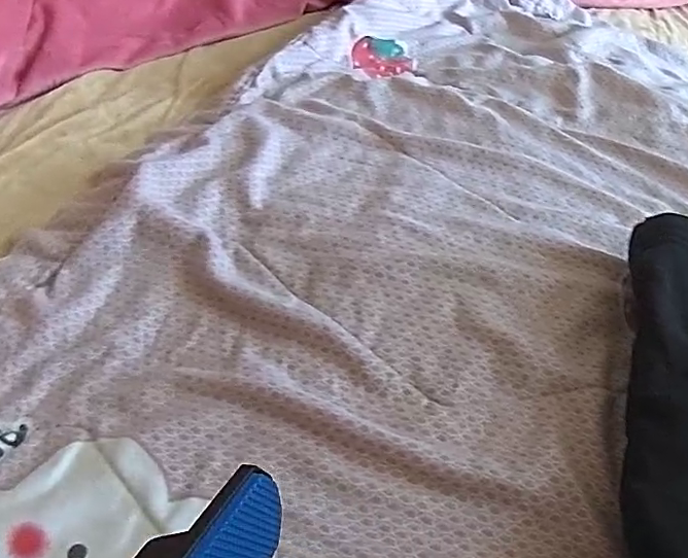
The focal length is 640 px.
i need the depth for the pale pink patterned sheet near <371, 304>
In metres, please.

Looks like 0.273 m.

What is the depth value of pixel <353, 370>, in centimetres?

24.7 cm, roughly.

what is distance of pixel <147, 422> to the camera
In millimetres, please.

About 230 mm from the camera.

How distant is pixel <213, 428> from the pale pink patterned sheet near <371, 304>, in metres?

They're about 0.088 m apart.

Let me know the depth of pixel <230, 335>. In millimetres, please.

Somewhere near 262 mm.

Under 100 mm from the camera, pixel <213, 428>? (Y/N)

N

